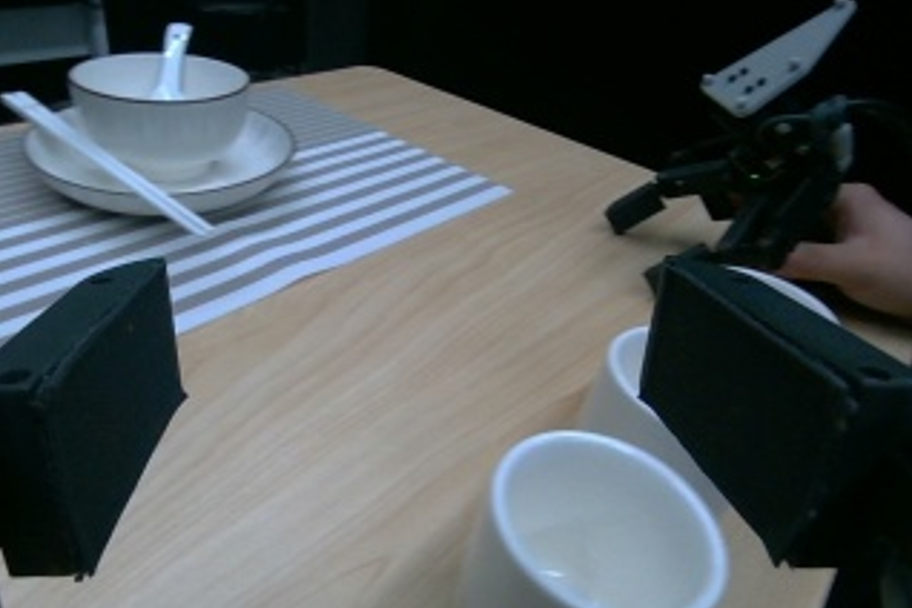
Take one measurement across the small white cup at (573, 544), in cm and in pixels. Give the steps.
Physical size ≈ 7.0 cm
Edge pixels: (468, 544), (724, 544)
Size in pixels = 724 - 468 = 256 px
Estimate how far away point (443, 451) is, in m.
0.276
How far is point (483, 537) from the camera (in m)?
0.176
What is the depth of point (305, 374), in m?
0.306
